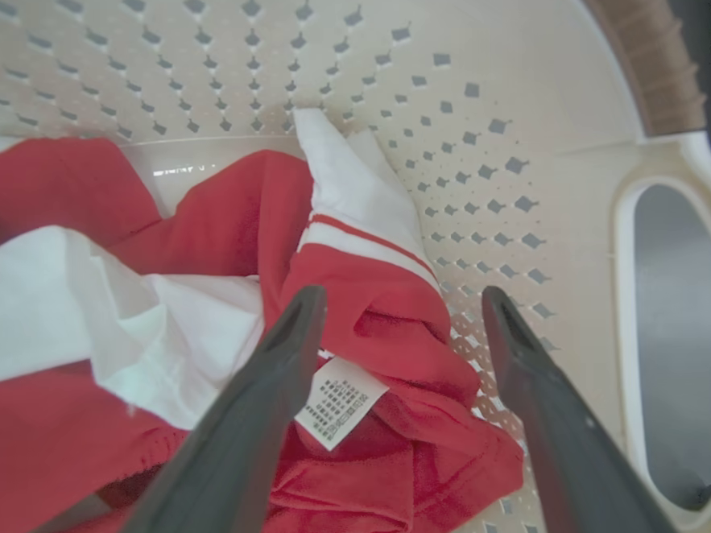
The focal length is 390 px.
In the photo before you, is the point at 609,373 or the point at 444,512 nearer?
the point at 609,373

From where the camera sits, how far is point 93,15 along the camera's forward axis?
0.114 metres

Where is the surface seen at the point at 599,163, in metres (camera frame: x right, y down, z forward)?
(0.065, -0.028, 0.098)

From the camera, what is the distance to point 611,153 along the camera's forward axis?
94mm

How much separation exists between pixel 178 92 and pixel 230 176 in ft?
0.120

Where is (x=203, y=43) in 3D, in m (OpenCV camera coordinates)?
(-0.049, -0.073, 0.133)

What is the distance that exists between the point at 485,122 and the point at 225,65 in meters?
0.096

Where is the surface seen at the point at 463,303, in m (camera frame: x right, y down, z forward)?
(0.048, 0.016, 0.168)

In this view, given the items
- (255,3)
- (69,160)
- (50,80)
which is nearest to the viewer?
(255,3)

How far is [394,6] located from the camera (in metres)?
0.111

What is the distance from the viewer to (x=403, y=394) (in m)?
0.146

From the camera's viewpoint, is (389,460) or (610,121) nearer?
(610,121)

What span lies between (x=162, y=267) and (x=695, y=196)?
7.51 inches

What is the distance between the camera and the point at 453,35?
0.110 metres

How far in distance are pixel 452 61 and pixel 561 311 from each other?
8.6cm

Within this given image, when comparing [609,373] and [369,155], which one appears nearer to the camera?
[609,373]

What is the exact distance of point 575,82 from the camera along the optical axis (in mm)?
94

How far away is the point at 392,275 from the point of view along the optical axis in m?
0.152

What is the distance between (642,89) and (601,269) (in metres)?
0.048

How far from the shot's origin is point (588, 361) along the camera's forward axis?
11.6 cm

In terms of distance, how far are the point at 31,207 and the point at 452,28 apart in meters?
0.171

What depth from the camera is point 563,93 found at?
9.8 centimetres

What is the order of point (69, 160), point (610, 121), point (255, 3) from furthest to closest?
point (69, 160), point (255, 3), point (610, 121)
